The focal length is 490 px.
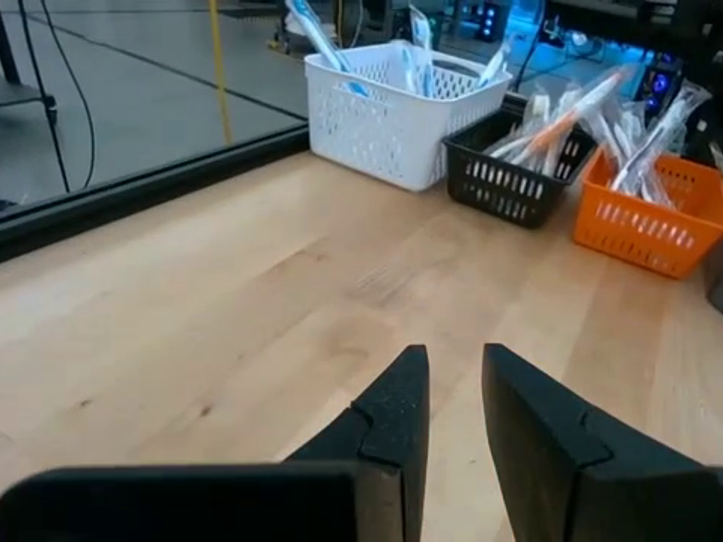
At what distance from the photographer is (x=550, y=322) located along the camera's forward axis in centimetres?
30.4

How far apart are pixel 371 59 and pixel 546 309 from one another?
1.121ft

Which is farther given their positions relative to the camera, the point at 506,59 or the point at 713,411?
the point at 506,59

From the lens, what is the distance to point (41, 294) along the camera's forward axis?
278 millimetres

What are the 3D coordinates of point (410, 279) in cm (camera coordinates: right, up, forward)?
(3.3, -0.6, 32.7)

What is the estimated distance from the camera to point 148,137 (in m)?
2.60

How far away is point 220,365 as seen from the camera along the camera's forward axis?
0.815ft

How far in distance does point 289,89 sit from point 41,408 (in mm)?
3669

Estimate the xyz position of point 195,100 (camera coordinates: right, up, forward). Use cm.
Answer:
(-103.6, 107.1, 316.8)

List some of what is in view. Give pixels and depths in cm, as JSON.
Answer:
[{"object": "orange bin", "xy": [643, 208], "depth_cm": 34.1}, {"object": "white basket", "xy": [396, 106], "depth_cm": 39.5}]

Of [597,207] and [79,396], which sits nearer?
[79,396]

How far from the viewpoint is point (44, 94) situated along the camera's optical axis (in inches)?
103.50

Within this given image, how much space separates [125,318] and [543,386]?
9.65 inches

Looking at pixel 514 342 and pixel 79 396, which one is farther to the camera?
pixel 514 342

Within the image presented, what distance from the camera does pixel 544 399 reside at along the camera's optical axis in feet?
0.24

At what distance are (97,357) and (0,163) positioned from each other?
2417 mm

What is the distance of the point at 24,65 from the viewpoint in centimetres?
299.8

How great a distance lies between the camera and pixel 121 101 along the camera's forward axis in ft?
9.78
